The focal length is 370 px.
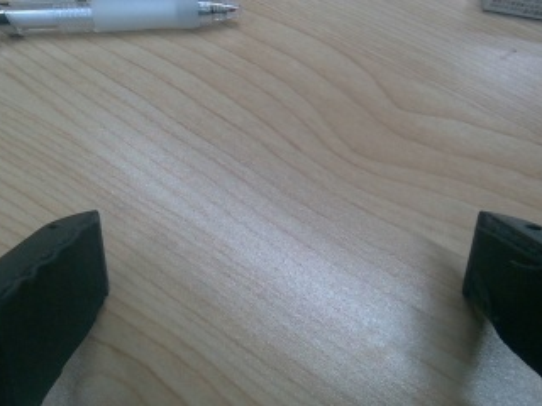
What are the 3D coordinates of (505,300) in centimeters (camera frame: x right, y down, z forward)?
(4.7, 1.9, 7.5)

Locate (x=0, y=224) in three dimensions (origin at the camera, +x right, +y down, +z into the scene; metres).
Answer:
(-0.078, 0.006, 0.102)

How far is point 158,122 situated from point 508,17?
14.2cm

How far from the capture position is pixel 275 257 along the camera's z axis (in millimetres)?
101

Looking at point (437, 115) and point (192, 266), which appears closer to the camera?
point (192, 266)

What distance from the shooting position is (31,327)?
5.9cm

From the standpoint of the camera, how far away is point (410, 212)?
0.356ft

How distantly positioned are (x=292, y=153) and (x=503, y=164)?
0.215ft

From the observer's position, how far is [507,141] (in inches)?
4.78

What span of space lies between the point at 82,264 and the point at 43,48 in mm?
105

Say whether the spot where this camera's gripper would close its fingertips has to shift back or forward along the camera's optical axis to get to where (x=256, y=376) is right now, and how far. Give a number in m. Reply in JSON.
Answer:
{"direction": "back", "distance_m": 0.025}

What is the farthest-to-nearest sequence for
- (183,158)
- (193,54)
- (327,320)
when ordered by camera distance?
(193,54), (183,158), (327,320)

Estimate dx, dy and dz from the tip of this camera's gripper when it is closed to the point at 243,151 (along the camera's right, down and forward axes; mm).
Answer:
(-12, -23, 3)

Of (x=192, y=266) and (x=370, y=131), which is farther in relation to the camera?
(x=370, y=131)

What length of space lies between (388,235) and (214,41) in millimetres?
95

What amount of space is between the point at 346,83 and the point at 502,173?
0.187 feet

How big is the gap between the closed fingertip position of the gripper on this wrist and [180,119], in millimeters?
48

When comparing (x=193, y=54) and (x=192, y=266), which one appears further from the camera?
(x=193, y=54)

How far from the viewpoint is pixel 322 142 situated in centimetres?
11.9

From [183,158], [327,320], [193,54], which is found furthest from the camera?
[193,54]

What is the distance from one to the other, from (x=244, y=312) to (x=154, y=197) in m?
0.04

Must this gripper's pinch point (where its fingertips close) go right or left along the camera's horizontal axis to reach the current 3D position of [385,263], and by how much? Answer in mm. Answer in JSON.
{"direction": "right", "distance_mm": 28}

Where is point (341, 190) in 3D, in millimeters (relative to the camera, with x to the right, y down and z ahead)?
(21, -4, 111)

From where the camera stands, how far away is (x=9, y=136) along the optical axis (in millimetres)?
115

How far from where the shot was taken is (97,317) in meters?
0.09

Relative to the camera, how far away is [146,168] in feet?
0.37

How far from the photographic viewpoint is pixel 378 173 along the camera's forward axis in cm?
11.4
